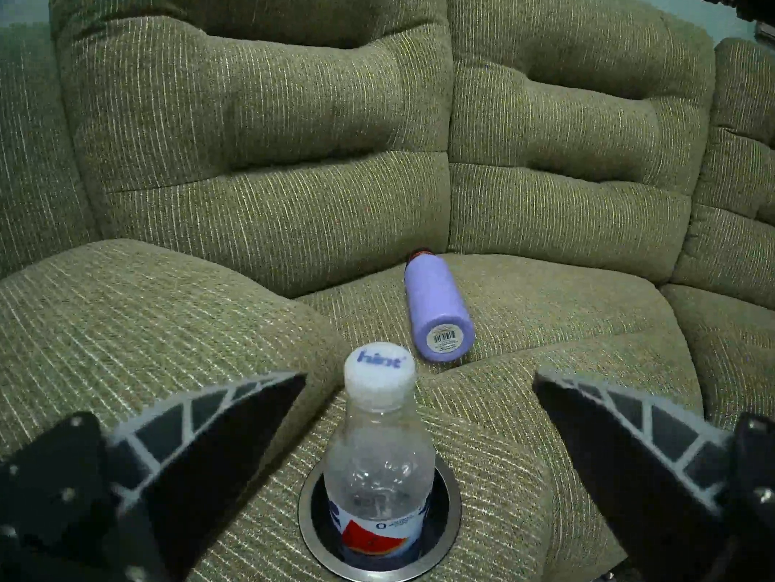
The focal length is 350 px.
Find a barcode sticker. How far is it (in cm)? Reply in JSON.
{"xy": [442, 337], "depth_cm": 42.2}
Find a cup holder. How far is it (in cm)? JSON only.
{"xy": [439, 552], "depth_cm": 19.8}
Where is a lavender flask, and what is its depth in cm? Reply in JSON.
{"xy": [435, 305], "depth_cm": 43.2}
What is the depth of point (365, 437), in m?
0.17
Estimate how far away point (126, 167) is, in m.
0.39
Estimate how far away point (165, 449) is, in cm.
6.1
